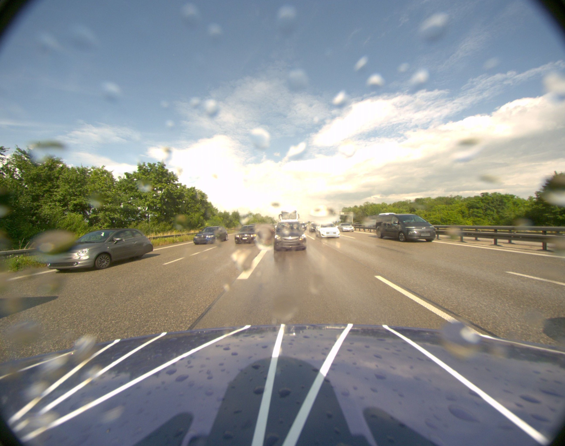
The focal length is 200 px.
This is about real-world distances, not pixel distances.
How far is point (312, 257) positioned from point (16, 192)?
15.8 m

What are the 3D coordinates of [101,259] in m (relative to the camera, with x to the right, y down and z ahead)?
(-6.67, 1.24, 7.28)

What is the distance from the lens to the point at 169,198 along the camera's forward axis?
26358 mm

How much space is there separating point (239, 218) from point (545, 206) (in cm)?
5803

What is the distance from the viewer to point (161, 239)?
16270 mm

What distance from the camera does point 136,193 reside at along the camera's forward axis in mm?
21845

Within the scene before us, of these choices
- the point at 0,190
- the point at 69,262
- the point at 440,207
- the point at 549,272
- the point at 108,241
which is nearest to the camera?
the point at 549,272

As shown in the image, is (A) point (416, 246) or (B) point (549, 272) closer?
(B) point (549, 272)

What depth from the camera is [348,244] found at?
13.9 metres

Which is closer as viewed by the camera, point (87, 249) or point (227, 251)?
point (87, 249)

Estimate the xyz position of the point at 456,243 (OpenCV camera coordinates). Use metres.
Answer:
(10.89, 1.17, 12.49)

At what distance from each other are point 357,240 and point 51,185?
81.9ft

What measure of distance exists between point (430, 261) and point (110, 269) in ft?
41.1

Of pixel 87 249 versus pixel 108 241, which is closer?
pixel 87 249

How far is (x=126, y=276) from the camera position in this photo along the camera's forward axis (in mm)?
6668

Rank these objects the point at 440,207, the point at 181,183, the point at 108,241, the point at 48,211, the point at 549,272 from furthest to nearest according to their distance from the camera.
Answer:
the point at 440,207
the point at 181,183
the point at 48,211
the point at 108,241
the point at 549,272

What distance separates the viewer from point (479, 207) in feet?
203

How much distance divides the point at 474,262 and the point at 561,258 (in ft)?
11.8

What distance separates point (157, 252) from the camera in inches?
499

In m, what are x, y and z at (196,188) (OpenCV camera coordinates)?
(-17.52, -7.50, 39.97)

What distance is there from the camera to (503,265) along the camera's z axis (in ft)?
21.7

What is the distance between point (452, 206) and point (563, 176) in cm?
4763

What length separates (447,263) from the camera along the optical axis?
23.7 ft
